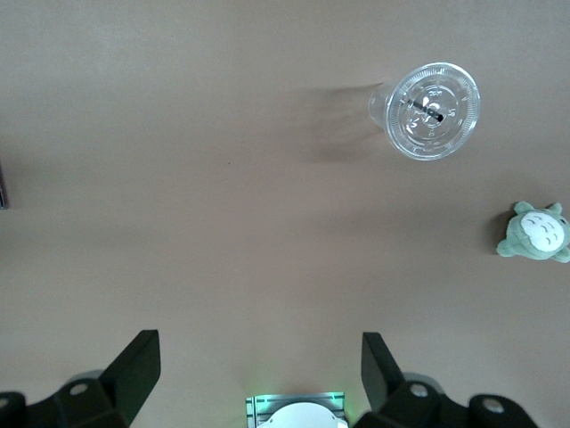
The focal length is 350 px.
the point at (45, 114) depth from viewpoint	0.47 meters
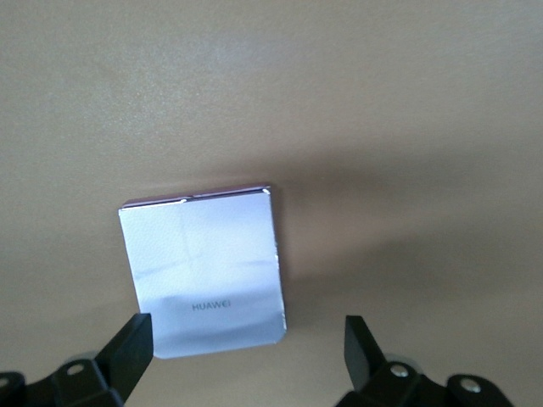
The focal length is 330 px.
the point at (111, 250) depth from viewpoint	0.18 meters
